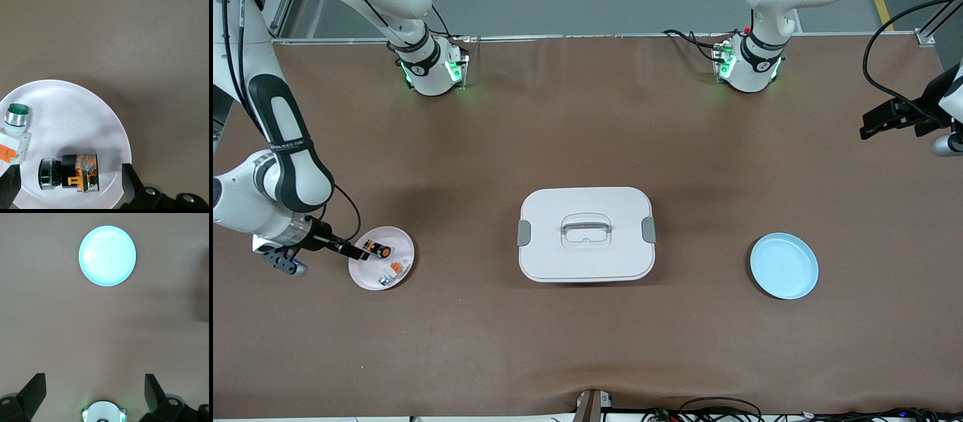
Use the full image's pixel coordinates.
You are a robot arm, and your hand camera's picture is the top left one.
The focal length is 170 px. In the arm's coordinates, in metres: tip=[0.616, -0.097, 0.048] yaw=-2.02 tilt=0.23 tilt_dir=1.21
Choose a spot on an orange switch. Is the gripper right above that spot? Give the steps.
Orange switch: at (68, 173)
Going straight down, the gripper lands at: (83, 145)
Error right in the image ≈ -0.011 m
Error up in the image ≈ -0.020 m
Image right, in the arm's axes = (cos(yaw), sin(yaw)) = (cos(-2.02), sin(-2.02)) = (-0.434, -0.901)
Image up, in the arm's axes = (-sin(yaw), cos(yaw)) = (0.901, -0.434)
Move = error right × image right + error up × image up = -0.011 × (-0.434, -0.901) + (-0.020) × (0.901, -0.434) = (-0.013, 0.019) m
New position = tip + move = (0.616, -0.097) + (-0.013, 0.019) = (0.603, -0.078) m
Length of the move = √((-0.013)² + 0.019²) = 0.023 m
Lined up (within 0.02 m)? 0.023 ≥ 0.02, so no
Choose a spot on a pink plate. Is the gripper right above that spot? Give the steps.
Pink plate: at (72, 112)
Going straight down, the gripper lands at: (83, 145)
Error right in the image ≈ -0.013 m
Error up in the image ≈ 0.043 m
Image right, in the arm's axes = (cos(yaw), sin(yaw)) = (cos(-2.02), sin(-2.02)) = (-0.434, -0.901)
Image up, in the arm's axes = (-sin(yaw), cos(yaw)) = (0.901, -0.434)
Move = error right × image right + error up × image up = -0.013 × (-0.434, -0.901) + 0.043 × (0.901, -0.434) = (0.044, -0.007) m
New position = tip + move = (0.616, -0.097) + (0.044, -0.007) = (0.660, -0.104) m
Length of the move = √(0.044² + (-0.007)²) = 0.045 m
Lined up (within 0.02 m)? 0.045 ≥ 0.02, so no
